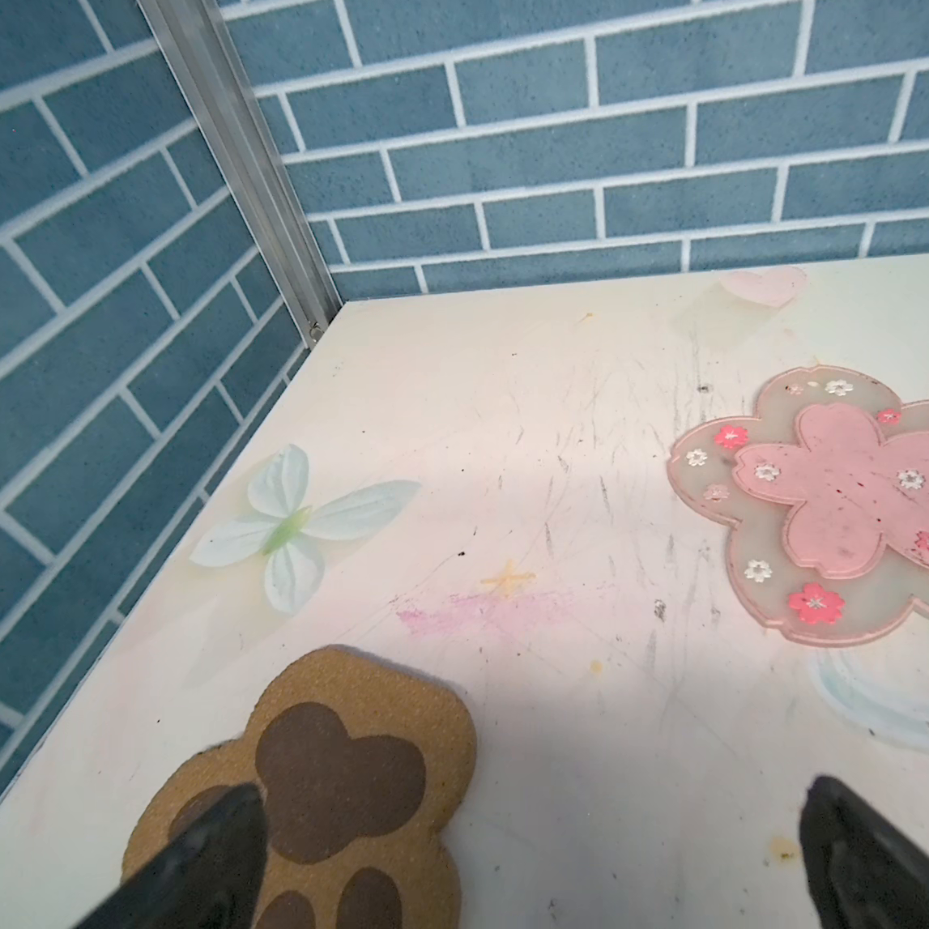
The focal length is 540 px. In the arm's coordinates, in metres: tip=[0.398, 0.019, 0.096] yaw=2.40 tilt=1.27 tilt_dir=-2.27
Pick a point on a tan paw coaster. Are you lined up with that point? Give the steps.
Tan paw coaster: at (353, 748)
Going straight down, the gripper lands at: (576, 894)
Offset right in the picture ≈ -0.078 m
Offset up in the picture ≈ 0.042 m
Picture right, in the arm's axes = (cos(yaw), sin(yaw)) = (cos(2.40), sin(2.40)) = (-0.737, 0.675)
Picture up, in the arm's axes = (-sin(yaw), cos(yaw)) = (-0.675, -0.737)
Move = offset right × picture right + offset up × picture up = -0.078 × (-0.737, 0.675) + 0.042 × (-0.675, -0.737) = (0.029, -0.084) m
Target = tip + move = (0.398, 0.019) + (0.029, -0.084) = (0.427, -0.065) m
Length of the move = √(0.029² + (-0.084)²) = 0.089 m
Lined up (within 0.02 m)? 0.089 ≥ 0.02, so no
